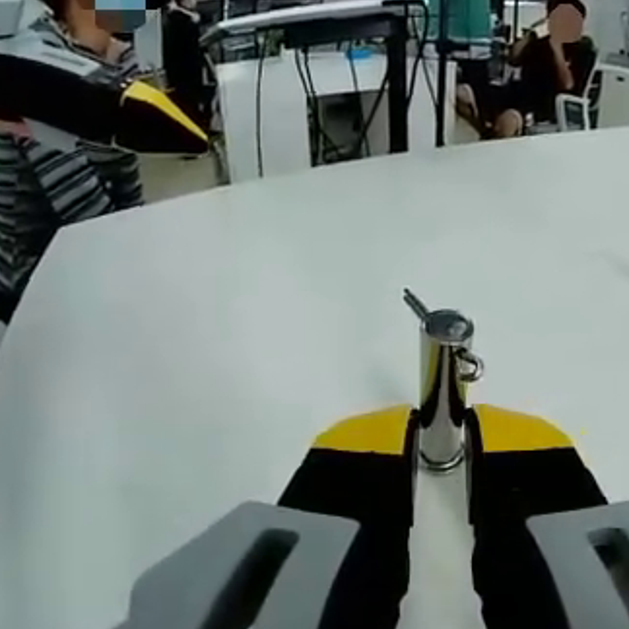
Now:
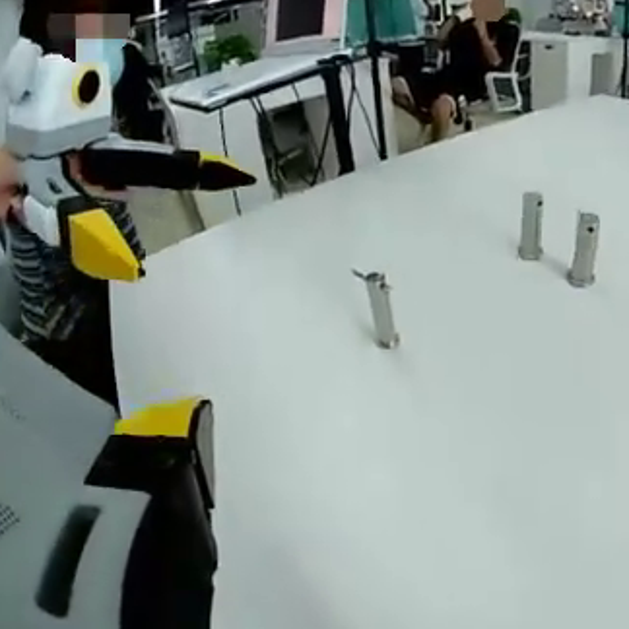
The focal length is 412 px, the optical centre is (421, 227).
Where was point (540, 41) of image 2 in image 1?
[612, 72]
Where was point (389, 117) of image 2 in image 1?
[450, 124]
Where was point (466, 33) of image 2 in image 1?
[542, 51]
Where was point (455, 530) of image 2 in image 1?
out of view
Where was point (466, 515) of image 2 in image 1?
out of view
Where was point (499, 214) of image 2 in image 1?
[622, 234]
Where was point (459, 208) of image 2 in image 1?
[561, 217]
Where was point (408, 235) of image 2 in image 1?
[486, 245]
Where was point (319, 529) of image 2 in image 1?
out of view
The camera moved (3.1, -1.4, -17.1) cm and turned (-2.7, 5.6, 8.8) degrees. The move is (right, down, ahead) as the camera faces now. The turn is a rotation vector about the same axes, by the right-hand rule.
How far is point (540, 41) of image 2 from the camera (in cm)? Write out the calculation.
In image 1: (612, 72)
Lens distortion: too large to triangulate
Depth ~ 320.6 cm
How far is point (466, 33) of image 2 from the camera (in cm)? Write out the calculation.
In image 1: (542, 51)
Lens distortion: too large to triangulate
Depth ~ 229.2 cm
